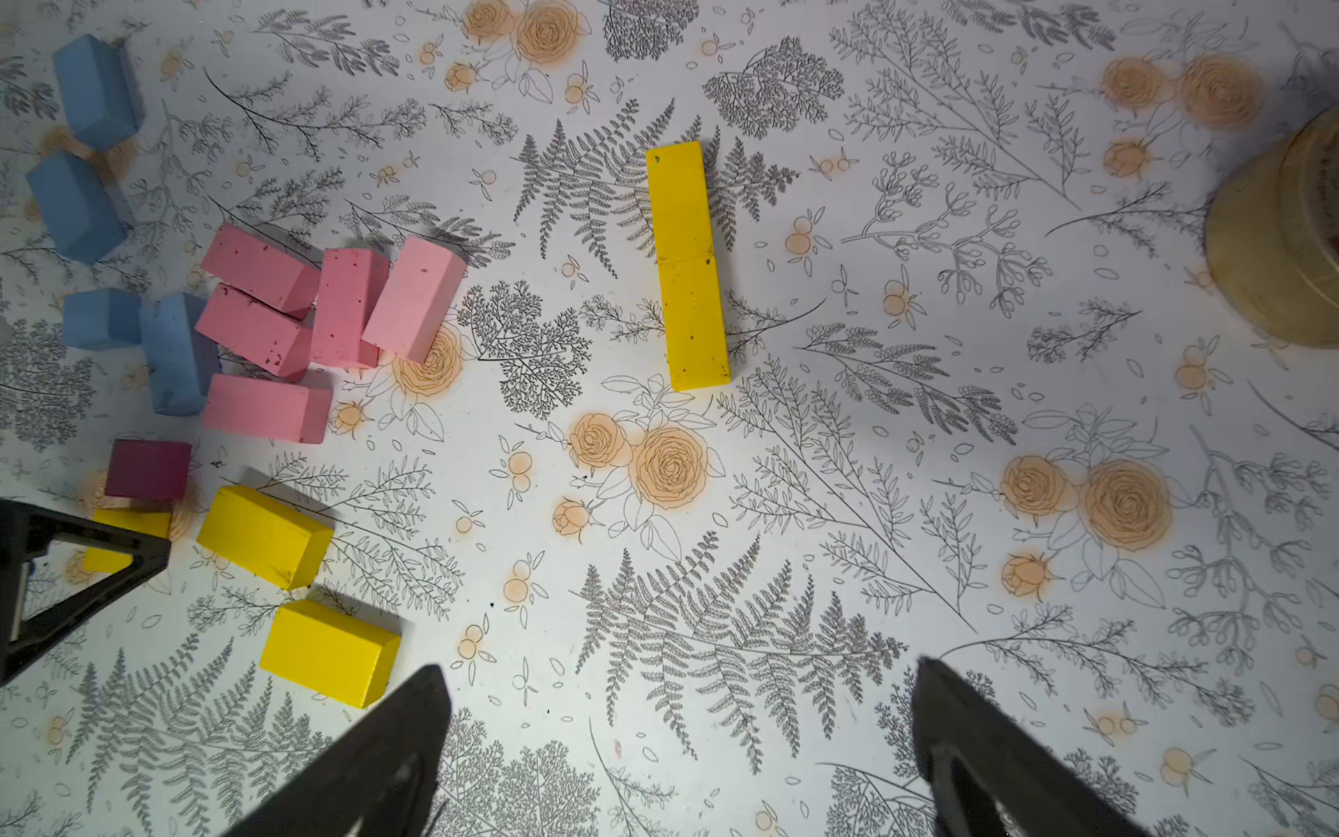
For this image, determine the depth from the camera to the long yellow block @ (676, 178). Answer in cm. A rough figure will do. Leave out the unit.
25
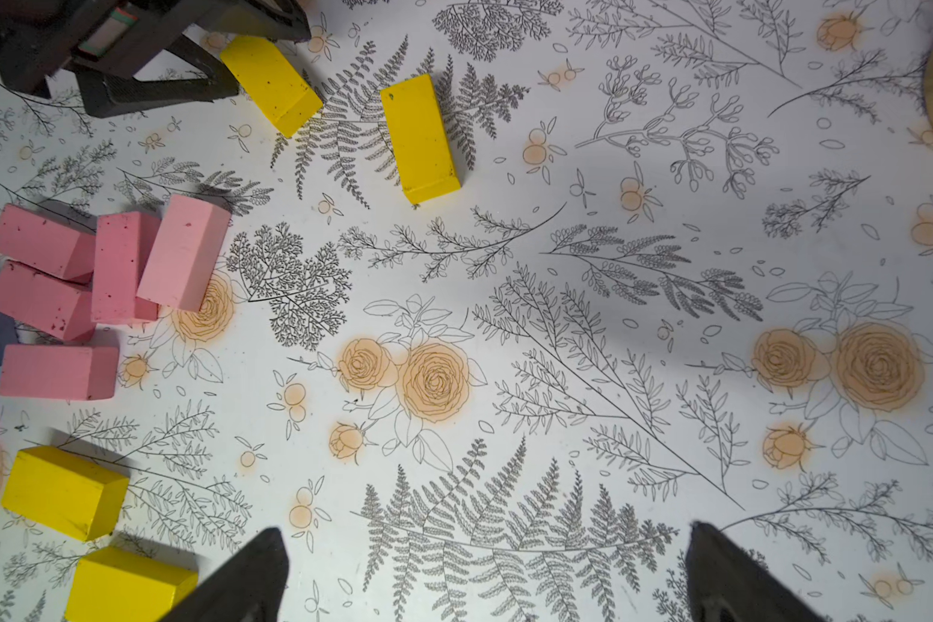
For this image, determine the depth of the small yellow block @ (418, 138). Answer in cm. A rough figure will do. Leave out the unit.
22
